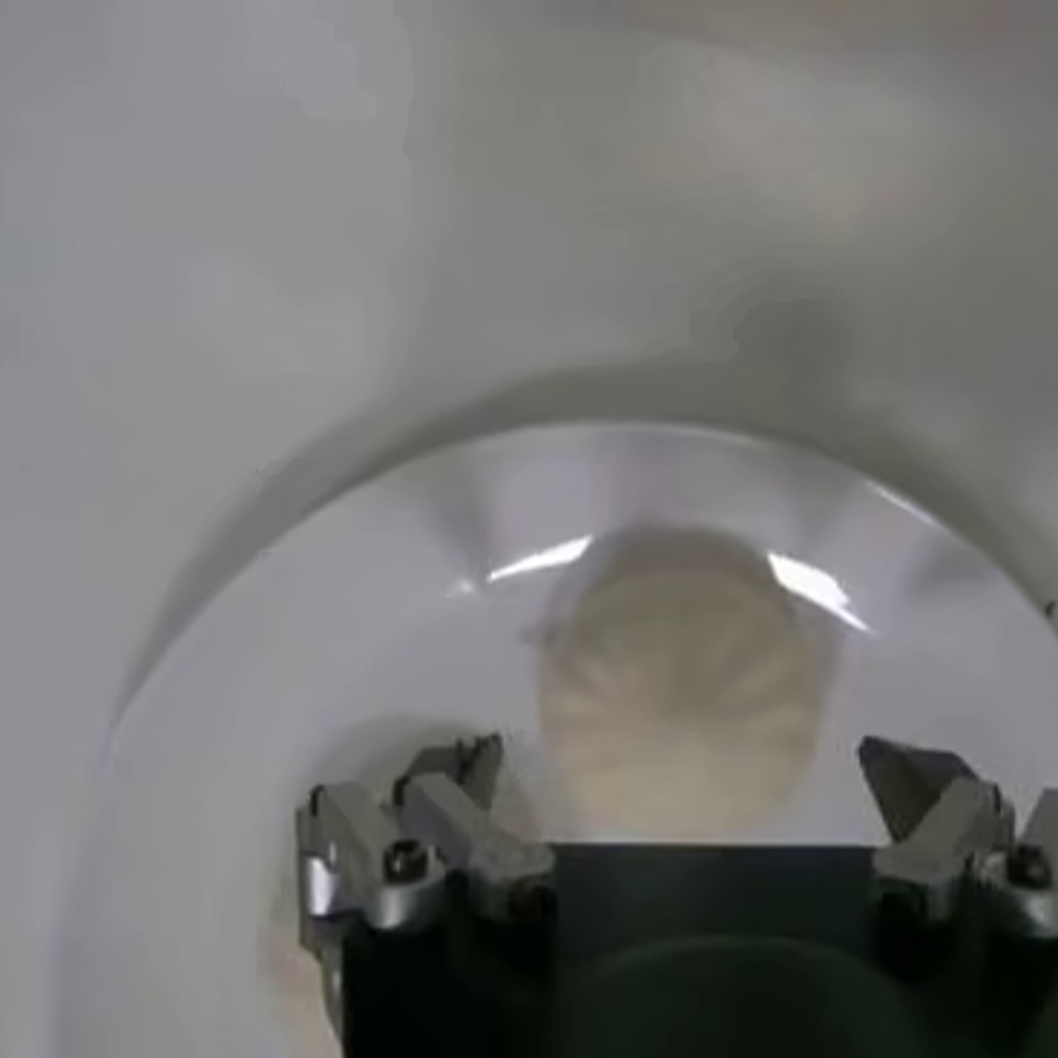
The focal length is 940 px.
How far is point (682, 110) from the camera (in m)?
0.29
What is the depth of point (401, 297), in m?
0.29
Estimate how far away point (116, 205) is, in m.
0.28
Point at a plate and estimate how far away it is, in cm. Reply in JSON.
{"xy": [288, 720], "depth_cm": 27.0}
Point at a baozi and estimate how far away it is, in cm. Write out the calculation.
Pixel: (679, 694)
Endpoints: (539, 682), (829, 682)
Size in the image = 829 − 539 = 290 px
Real size ≈ 8.7 cm
Depth = focal length × real size ÷ size in the image = 940 × 8.7 ÷ 290 = 28.2 cm
